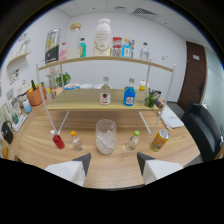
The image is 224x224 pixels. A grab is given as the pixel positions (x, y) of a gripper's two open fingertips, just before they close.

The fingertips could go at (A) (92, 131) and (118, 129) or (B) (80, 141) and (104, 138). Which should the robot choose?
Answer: A

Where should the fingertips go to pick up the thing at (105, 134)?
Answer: [[93, 132], [118, 132]]

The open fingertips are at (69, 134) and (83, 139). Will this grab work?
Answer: Yes

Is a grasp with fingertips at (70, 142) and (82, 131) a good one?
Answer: No

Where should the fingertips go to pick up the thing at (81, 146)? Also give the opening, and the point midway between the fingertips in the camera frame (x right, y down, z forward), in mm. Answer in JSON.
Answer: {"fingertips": [[66, 138], [83, 139]], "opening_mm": 68, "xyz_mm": [-136, 97, 289]}

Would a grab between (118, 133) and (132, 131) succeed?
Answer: No

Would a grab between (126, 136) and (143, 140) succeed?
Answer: Yes

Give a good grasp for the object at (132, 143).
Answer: [[129, 137], [140, 139]]

